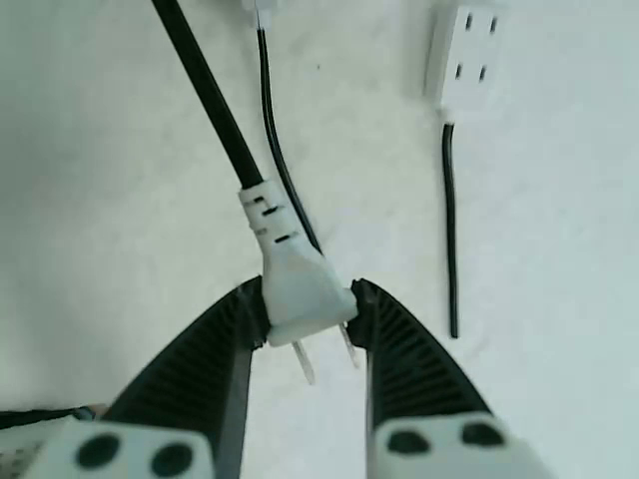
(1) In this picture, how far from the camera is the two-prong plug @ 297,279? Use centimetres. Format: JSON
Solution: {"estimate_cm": 12}
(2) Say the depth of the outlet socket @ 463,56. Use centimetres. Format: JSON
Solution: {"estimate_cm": 23}
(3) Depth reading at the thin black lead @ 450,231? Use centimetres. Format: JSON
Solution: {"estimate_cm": 25}
